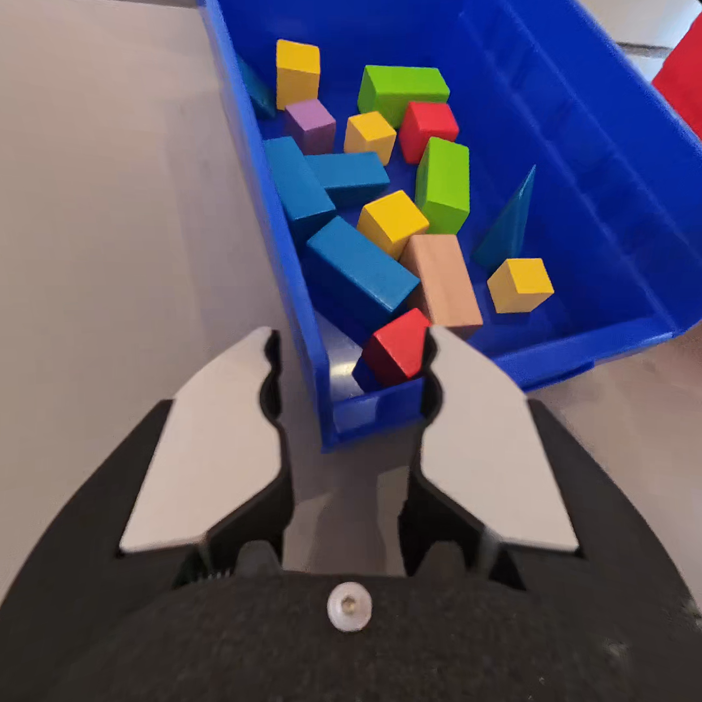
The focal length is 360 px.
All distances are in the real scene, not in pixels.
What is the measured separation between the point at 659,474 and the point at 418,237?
0.203 m

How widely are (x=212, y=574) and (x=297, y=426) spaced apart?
122 mm

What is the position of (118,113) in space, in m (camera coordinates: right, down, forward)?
(-0.156, -0.160, 0.247)

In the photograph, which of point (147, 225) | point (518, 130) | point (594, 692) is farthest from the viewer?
point (518, 130)

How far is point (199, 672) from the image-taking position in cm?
4.3

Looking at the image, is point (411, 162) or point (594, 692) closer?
point (594, 692)

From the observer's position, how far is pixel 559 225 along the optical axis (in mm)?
236

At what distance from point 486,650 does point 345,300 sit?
0.177 meters

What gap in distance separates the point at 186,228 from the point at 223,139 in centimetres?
8.2

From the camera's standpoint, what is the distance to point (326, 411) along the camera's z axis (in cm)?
12.3

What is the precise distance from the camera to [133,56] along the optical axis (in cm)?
27.1

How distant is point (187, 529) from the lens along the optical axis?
0.062 metres

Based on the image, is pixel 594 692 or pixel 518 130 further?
pixel 518 130

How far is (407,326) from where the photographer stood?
184 millimetres

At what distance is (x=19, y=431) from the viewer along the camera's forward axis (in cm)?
16.3

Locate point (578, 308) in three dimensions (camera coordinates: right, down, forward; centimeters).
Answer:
(14.9, -2.7, 23.4)

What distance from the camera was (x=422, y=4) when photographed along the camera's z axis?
26.9 centimetres

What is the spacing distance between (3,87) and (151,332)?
0.665 feet

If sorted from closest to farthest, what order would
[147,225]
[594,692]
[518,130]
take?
[594,692] → [147,225] → [518,130]

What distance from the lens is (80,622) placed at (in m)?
0.051

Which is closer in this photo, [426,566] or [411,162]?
[426,566]

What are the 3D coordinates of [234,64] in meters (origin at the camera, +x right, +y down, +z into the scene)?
(-0.042, -0.103, 0.132)

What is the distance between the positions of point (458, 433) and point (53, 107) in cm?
32.0
